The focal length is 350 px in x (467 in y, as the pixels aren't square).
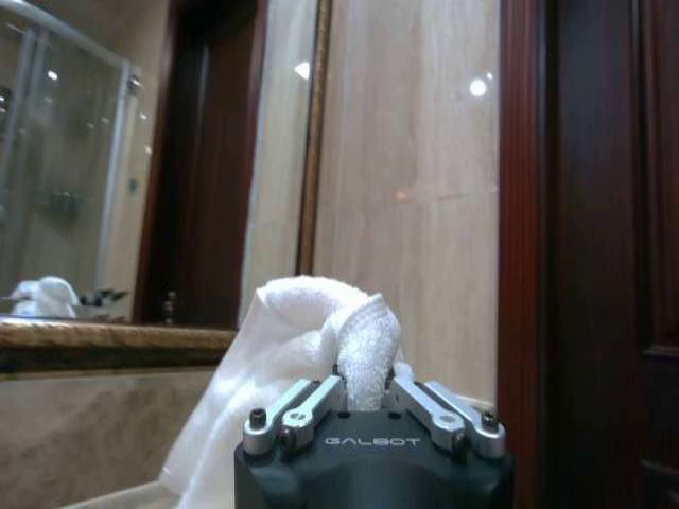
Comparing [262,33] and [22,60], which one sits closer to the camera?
[262,33]

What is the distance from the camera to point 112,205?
168.7cm

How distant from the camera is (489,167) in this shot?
25.13 inches

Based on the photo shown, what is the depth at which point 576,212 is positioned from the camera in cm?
62.1

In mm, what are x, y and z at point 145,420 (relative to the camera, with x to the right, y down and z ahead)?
(-269, 166, 462)

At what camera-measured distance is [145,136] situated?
63.19 inches

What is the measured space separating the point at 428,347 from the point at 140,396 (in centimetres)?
47.4

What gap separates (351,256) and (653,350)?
21.37 inches

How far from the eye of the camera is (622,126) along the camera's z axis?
60.0 cm

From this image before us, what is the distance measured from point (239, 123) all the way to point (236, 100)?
5.60 inches

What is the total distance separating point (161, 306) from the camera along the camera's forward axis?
139.2 cm

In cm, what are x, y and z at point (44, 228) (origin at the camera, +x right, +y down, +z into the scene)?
(-59.2, -4.2, 67.3)

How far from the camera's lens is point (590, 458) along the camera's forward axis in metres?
0.56

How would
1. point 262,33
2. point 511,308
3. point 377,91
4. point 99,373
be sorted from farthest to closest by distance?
point 262,33
point 377,91
point 511,308
point 99,373

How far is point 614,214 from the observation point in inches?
23.10

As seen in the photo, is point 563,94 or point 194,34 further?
point 194,34

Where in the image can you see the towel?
[318,344]

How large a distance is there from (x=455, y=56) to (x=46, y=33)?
76.33 inches
